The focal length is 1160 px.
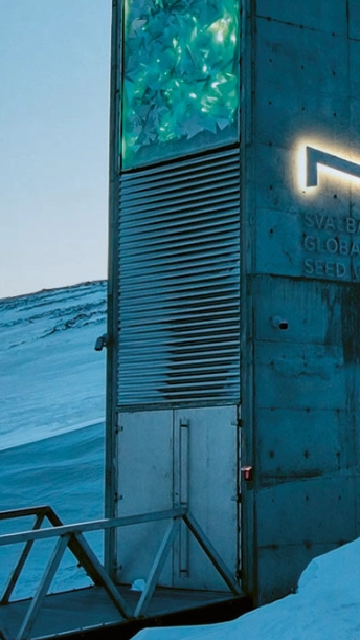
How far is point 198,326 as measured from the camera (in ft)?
37.4

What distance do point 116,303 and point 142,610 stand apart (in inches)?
147

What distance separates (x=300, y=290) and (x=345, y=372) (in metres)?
0.99

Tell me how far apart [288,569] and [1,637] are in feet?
11.3

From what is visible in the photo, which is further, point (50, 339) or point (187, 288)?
point (50, 339)

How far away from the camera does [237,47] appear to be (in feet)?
37.2

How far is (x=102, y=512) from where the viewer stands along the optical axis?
18.7 metres

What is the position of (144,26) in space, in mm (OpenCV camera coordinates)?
(-374, -3127, 12321)

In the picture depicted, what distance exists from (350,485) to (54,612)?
3.25 metres

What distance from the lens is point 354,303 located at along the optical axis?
38.7 ft

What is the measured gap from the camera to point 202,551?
11.1 m

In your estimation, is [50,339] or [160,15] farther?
[50,339]

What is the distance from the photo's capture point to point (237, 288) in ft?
36.3

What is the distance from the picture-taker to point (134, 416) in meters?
11.9

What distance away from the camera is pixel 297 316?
1129 cm

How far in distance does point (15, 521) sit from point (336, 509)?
28.6 ft

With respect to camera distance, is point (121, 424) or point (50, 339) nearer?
point (121, 424)

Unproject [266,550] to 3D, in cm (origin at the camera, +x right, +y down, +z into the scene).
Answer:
(80, 213, 1081)

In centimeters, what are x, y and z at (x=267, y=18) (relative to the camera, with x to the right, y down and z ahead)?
(87, -298, 1142)

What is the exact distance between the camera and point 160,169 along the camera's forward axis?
11936 millimetres

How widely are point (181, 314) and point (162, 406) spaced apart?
3.09ft
